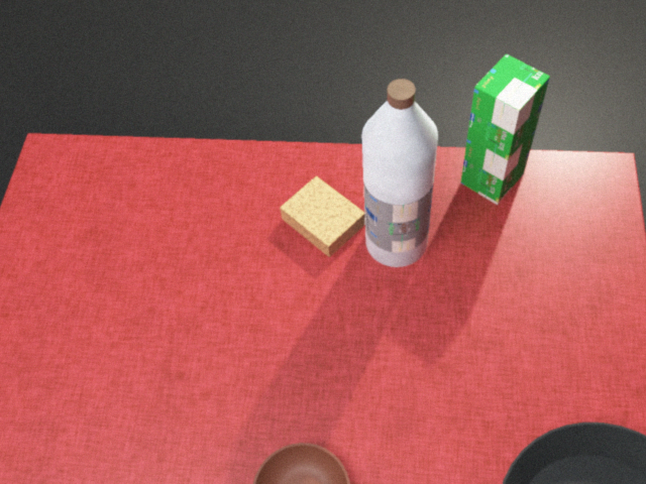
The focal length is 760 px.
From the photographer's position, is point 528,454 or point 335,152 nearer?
point 528,454

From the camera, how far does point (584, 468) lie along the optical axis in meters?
0.896

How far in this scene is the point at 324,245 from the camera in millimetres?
1055

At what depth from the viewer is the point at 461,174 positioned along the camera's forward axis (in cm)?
110.7

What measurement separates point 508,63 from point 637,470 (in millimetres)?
519

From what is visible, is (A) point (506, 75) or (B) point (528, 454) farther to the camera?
(A) point (506, 75)

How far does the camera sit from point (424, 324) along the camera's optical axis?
3.316 ft

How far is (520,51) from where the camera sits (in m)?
2.130

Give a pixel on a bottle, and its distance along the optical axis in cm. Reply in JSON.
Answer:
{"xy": [399, 177], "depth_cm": 88.0}

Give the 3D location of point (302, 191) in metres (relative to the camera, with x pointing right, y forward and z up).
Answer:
(-0.030, 1.098, 0.074)

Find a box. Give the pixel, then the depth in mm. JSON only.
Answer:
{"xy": [503, 127], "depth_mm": 968}

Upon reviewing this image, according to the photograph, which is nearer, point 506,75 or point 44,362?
point 506,75

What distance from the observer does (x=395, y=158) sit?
85.7 cm

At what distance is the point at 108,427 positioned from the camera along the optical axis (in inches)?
38.04

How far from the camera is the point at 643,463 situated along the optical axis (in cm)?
88.3

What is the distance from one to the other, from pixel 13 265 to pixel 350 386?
522 mm

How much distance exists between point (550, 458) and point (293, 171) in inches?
21.46

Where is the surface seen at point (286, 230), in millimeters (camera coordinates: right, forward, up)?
(-53, 1102, 17)

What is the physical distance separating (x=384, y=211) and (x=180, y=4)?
1623 mm
